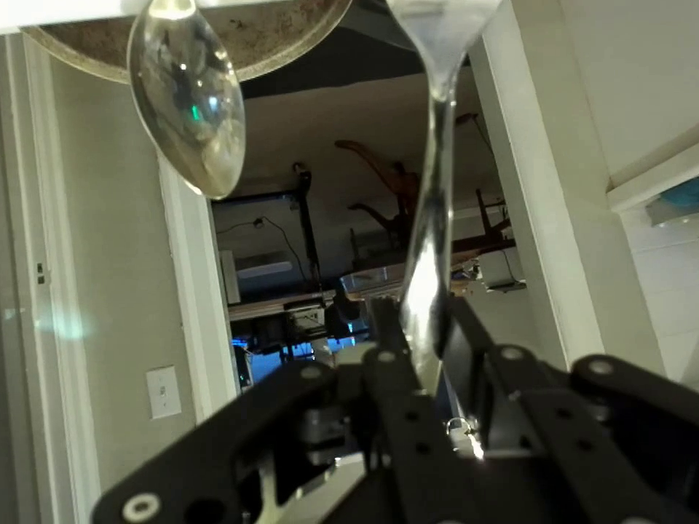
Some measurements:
How far from the camera would you say pixel x=492, y=120 is? Tell me briefly.
The depth is 1.32 m.

Let me know the depth of pixel x=132, y=450. Tell me briefly.
1.10 m, roughly.

Please compare pixel x=196, y=274 and pixel x=299, y=264 and say which is nearer to the camera. Tell me briefly.
Pixel x=196, y=274 is nearer the lens.

Am I right that pixel x=118, y=295 is closer to the camera than pixel x=341, y=101, or not?
Yes

How far does the camera sit from pixel x=510, y=170? Tell me briefly.
That's 1.28 m.

